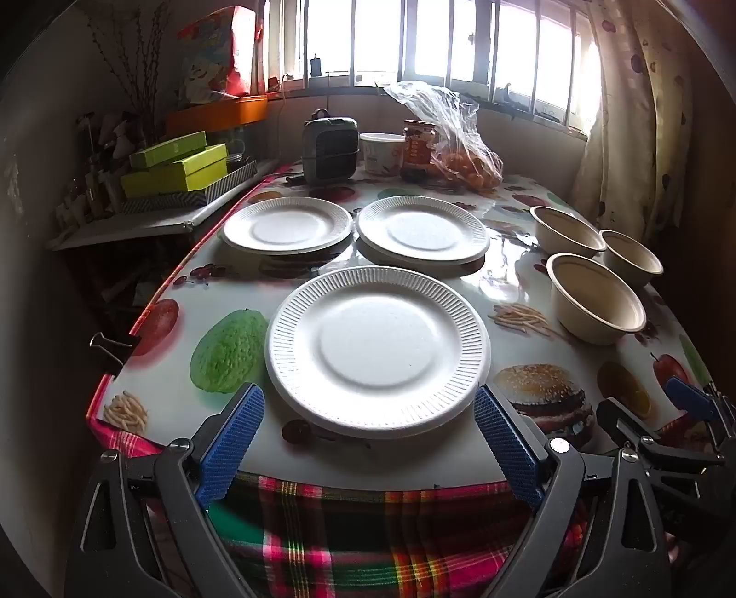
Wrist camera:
1. Determine whether the spot at (x=508, y=267) or the spot at (x=387, y=204) is closer to the camera.
the spot at (x=508, y=267)
2. Depth reading at the spot at (x=444, y=391)? Measure in m. Round it.
0.18 metres
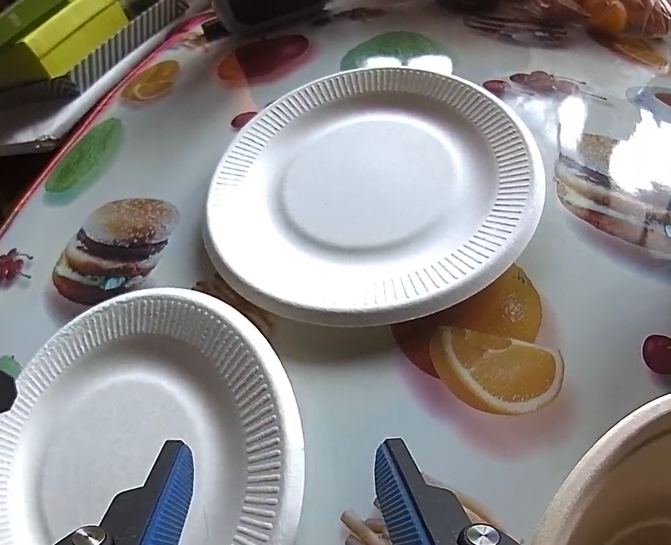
3. Depth reading at the spot at (x=511, y=239)? Measure in m. Round it.
0.18 metres
